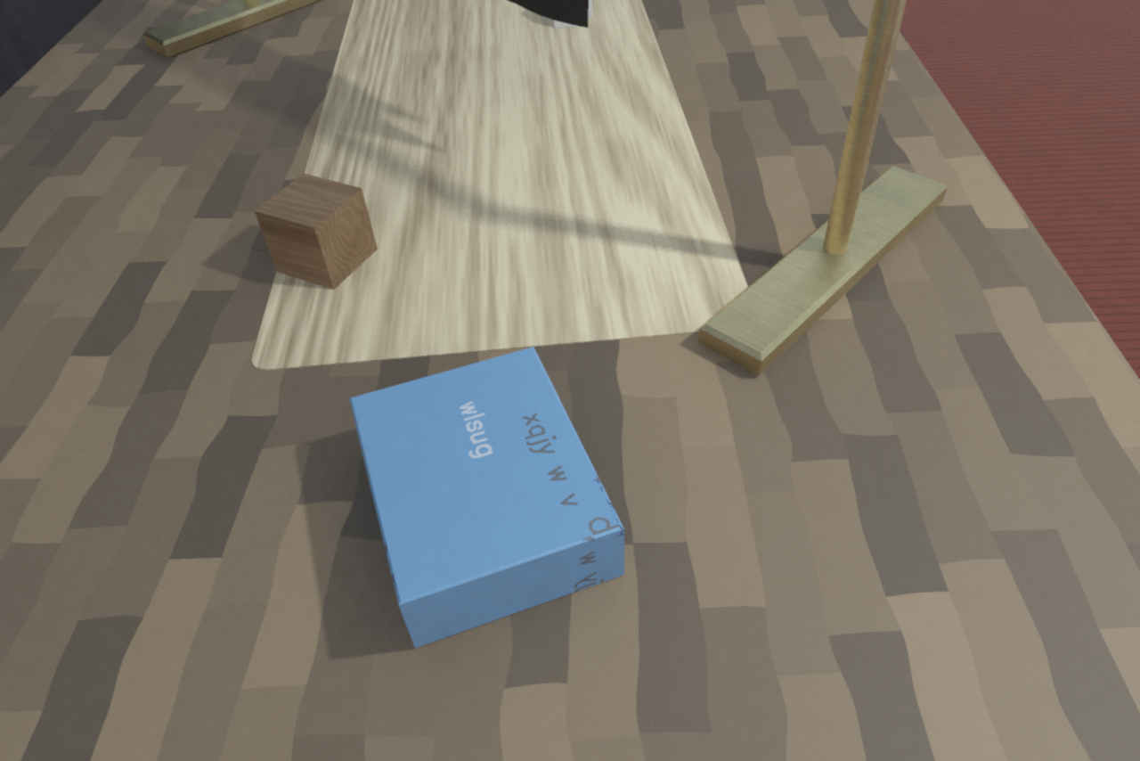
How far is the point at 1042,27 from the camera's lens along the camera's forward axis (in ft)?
7.116

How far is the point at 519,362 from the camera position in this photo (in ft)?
0.984

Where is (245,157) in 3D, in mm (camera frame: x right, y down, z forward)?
(-187, -128, 470)

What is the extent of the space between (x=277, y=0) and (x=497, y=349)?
1.384ft

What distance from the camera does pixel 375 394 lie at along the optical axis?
0.292 metres

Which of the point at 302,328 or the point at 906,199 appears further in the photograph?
the point at 906,199

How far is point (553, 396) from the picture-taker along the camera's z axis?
28.7cm

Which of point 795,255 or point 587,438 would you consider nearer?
point 587,438

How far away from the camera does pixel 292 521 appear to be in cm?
28.8

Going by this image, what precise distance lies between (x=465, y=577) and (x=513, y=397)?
0.072m

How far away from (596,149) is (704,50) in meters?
0.144

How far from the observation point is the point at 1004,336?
0.337 metres

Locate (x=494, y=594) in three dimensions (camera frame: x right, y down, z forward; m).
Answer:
(-0.023, 0.065, 0.247)

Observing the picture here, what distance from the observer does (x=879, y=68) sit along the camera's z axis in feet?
0.988

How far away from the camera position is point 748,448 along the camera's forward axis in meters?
0.302

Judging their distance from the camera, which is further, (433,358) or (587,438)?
(433,358)

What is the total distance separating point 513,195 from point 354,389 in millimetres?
150
